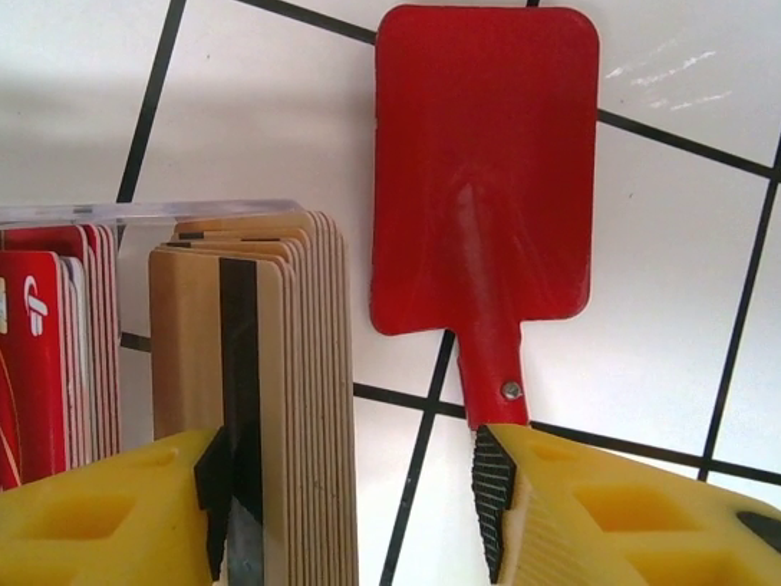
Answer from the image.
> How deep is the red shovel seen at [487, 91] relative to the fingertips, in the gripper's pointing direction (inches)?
3.6 inches
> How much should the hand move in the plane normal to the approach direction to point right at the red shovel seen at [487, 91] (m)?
right 0.038 metres, then up 0.041 metres
